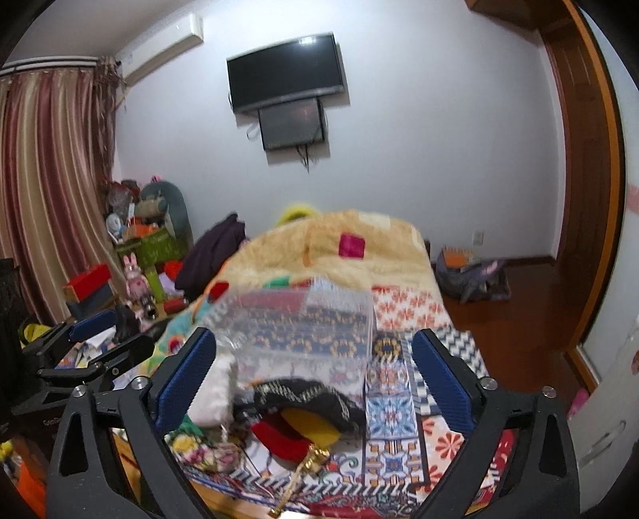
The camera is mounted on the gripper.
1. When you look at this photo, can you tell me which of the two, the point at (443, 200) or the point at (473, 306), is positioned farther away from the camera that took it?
point at (443, 200)
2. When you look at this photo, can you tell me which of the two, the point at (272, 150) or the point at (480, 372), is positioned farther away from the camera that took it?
point at (272, 150)
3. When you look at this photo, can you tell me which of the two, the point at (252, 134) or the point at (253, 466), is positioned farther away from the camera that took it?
point at (252, 134)
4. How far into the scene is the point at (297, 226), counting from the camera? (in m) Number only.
0.88
